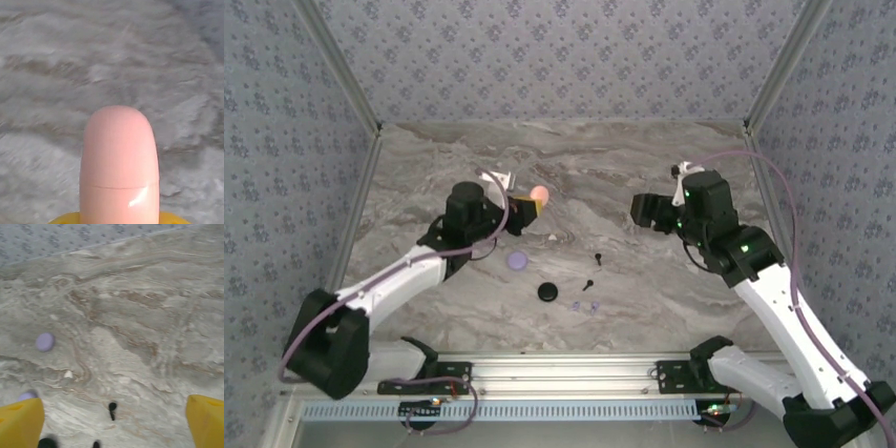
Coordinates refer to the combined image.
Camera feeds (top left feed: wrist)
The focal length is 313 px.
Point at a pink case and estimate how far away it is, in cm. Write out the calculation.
Pixel: (120, 181)
Endpoints: (79, 190), (159, 190)
Size in the image = 159 - 79 = 80 px
Actual size: about 1.9 cm
Depth = focal length * actual size / size in the image = 313 * 1.9 / 80 = 7.4 cm
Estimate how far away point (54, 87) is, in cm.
39.2
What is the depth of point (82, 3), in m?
0.538
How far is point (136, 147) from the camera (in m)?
0.075
